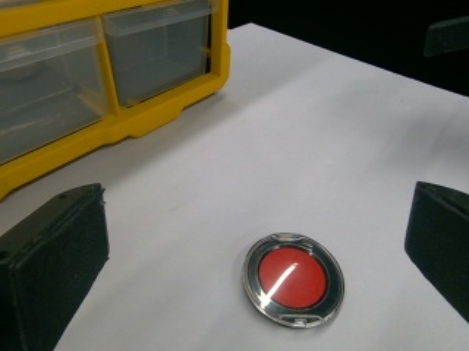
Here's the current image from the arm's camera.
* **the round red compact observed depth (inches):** 8
